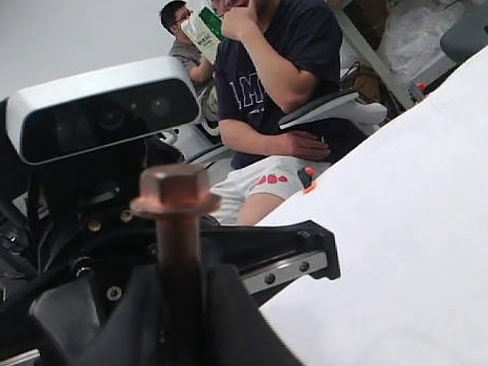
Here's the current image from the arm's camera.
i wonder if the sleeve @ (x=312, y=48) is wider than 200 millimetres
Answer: Nope.
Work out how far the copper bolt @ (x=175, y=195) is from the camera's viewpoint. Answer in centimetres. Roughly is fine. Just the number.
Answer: 10
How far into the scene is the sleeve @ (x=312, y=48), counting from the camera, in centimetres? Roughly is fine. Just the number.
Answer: 131
